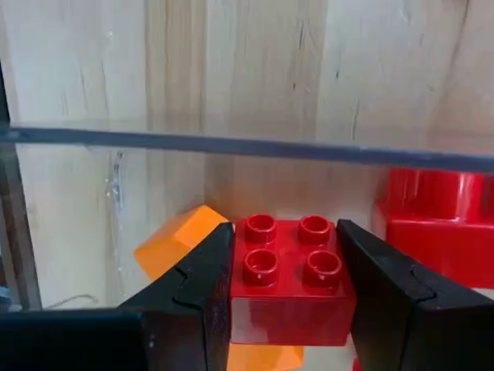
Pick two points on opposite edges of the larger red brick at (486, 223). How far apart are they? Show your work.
Actual size ≈ 3.6 cm
Opposite edges: (481, 288), (490, 178)
Size in the image = √((490 − 481)² + (288 − 178)²) = 110 px
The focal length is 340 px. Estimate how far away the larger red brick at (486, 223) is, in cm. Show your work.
Depth = focal length × actual size / size in the image = 340 × 3.6 / 110 = 11.1 cm
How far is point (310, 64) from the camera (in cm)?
12.2
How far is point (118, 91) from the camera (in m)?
0.140
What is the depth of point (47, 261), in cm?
17.6
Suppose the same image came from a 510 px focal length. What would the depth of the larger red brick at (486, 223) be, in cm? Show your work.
Depth = focal length × actual size / size in the image = 510 × 3.6 / 110 = 16.7 cm
